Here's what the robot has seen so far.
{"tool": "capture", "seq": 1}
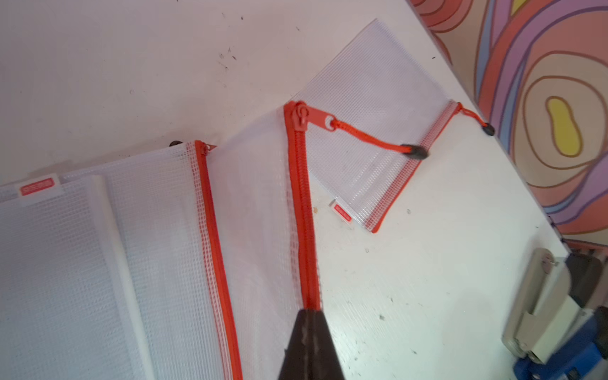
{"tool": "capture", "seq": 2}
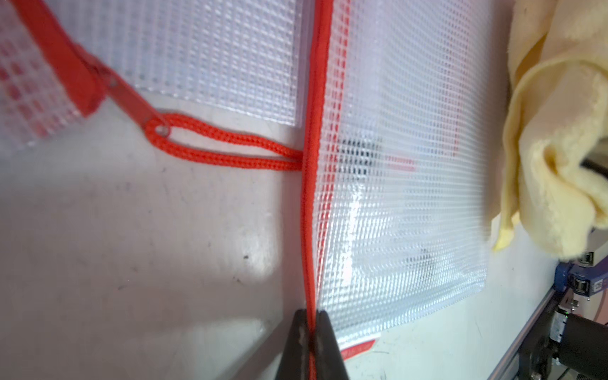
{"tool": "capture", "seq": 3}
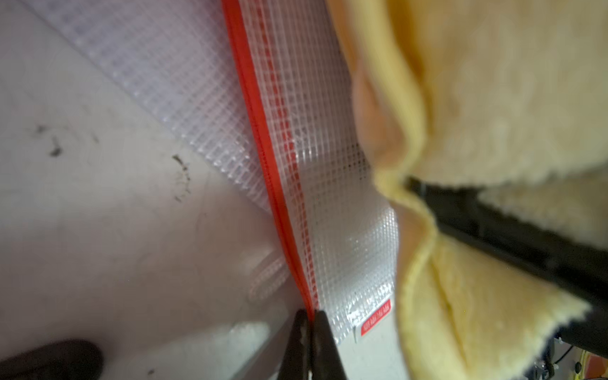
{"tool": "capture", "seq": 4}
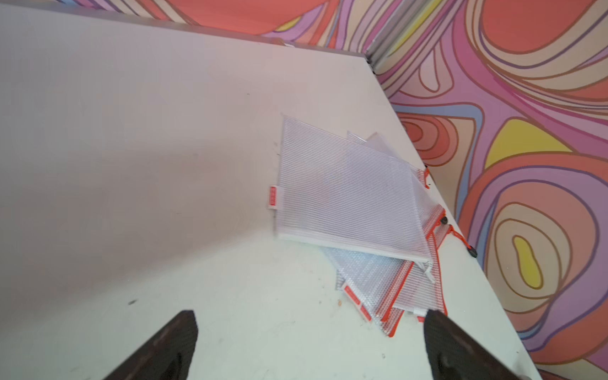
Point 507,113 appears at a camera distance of 42.1 centimeters.
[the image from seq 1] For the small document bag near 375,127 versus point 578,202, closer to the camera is the small document bag near 375,127.
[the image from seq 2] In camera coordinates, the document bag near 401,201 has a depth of 11.6 centimeters.
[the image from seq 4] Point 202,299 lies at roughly 21.6 centimeters from the camera.
